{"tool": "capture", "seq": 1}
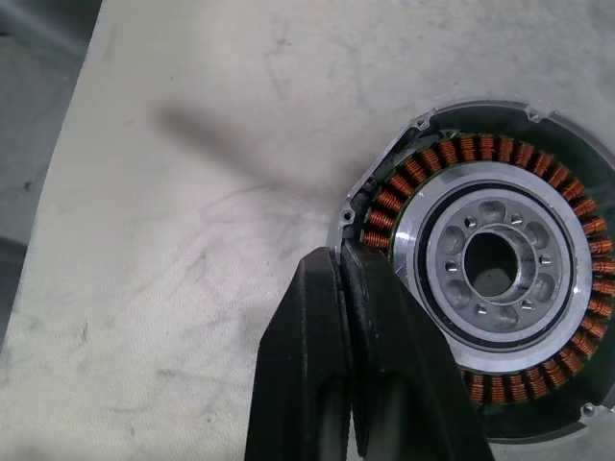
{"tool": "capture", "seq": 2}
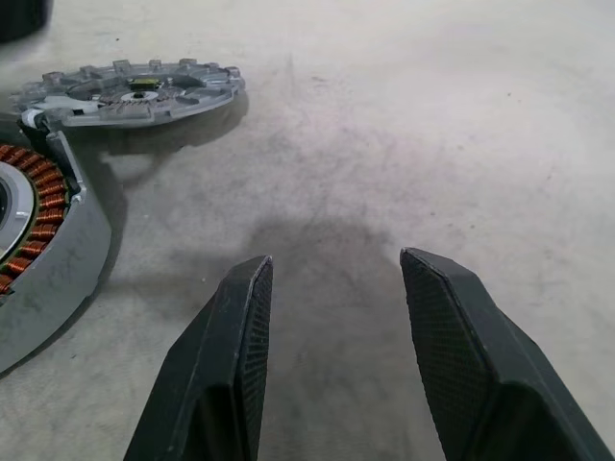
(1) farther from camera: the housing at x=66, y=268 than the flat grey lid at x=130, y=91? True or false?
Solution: False
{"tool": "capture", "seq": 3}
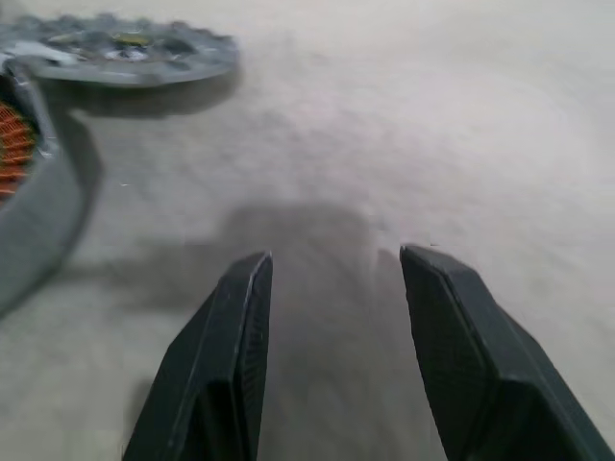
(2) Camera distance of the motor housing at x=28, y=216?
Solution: 3.7 inches
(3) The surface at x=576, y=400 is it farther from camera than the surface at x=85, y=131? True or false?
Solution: False
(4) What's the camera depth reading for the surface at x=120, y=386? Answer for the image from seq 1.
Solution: 4.5 inches
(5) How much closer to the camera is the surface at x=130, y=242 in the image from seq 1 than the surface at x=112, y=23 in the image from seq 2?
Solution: 4.9 inches
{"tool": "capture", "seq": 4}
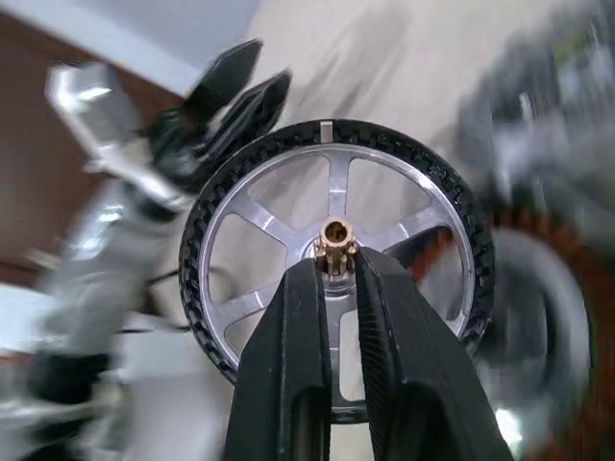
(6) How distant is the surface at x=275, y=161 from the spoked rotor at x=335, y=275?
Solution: 1.6 inches
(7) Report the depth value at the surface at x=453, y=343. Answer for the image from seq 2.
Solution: 2.7 inches
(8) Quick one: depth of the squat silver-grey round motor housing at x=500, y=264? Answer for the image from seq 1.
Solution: 4.3 inches
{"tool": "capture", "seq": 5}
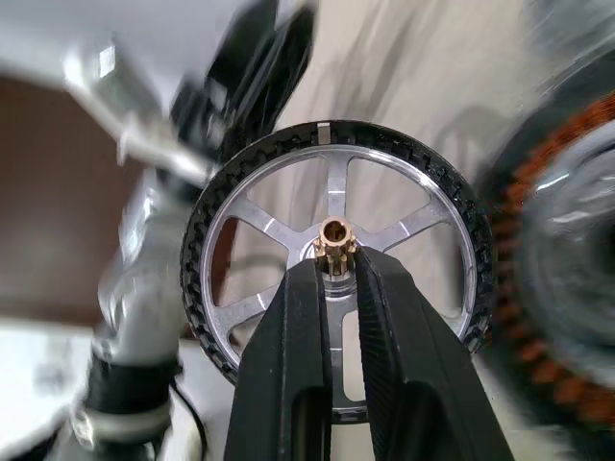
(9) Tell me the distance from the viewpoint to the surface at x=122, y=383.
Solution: 9.0 inches
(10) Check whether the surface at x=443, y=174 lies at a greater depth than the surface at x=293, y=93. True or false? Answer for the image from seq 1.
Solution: False
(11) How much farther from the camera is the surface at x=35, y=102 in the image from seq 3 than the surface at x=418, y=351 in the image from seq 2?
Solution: 1.1 inches
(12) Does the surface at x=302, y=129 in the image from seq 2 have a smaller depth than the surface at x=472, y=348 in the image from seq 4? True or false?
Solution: False
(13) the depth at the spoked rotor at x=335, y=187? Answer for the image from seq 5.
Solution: 4.7 inches
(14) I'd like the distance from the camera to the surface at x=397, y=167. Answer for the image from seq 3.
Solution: 5.9 inches
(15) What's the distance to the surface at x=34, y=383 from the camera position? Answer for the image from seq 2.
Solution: 4.1 inches
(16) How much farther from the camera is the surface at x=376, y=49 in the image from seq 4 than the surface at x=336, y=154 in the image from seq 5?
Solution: 6.9 inches
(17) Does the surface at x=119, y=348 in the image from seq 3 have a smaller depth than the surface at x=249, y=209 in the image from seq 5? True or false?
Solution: True
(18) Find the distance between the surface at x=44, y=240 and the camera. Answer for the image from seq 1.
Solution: 4.6 inches
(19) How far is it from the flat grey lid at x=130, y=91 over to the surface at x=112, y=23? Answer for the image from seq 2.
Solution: 4.2 inches
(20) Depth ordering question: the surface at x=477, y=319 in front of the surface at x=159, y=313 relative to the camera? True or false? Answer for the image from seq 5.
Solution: True
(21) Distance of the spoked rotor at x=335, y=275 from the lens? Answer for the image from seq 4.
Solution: 4.1 inches
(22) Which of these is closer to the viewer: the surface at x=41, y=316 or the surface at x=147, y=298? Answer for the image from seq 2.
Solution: The surface at x=41, y=316
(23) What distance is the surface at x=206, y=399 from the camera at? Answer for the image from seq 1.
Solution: 4.6 inches
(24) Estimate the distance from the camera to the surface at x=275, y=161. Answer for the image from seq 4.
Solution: 4.6 inches
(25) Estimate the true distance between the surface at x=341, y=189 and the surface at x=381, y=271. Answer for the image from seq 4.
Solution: 1.8 inches
